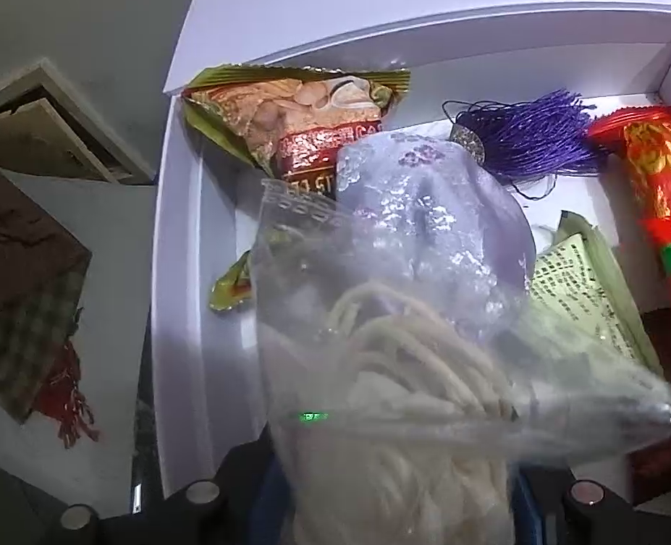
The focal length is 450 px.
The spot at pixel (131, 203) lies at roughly 23.8 inches from the camera.
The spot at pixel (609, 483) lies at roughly 4.5 inches from the camera.
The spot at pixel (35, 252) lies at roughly 21.9 inches from the camera.
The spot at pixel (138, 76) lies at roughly 23.0 inches from the camera.
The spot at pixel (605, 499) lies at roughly 2.5 inches from the camera.
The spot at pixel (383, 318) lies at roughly 3.7 inches from the camera.
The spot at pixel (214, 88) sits 5.4 inches from the camera.
